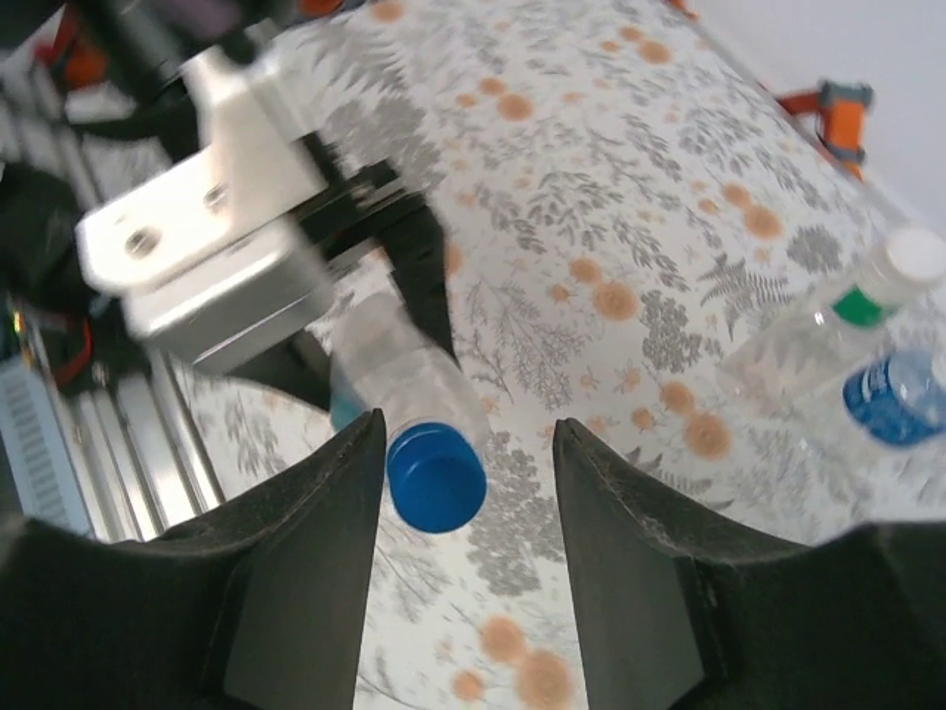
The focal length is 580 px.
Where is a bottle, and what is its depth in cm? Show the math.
Pixel: (825, 333)
Opposite edges: (815, 290), (864, 358)
Span in the image = √((864 − 815)² + (358 − 290)²) = 84 px
Physical span ≈ 5.7 cm
Distance = focal length × physical span / span in the image = 580 × 5.7 / 84 = 39.4 cm
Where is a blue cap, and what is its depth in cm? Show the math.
Pixel: (435, 469)
Opposite edges: (426, 424), (447, 530)
Span in the image = √((447 − 426)² + (530 − 424)²) = 108 px
Physical span ≈ 3.5 cm
Distance = focal length × physical span / span in the image = 580 × 3.5 / 108 = 18.8 cm
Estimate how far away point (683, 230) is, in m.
0.592
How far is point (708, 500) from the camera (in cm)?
47.5
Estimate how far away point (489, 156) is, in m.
0.618
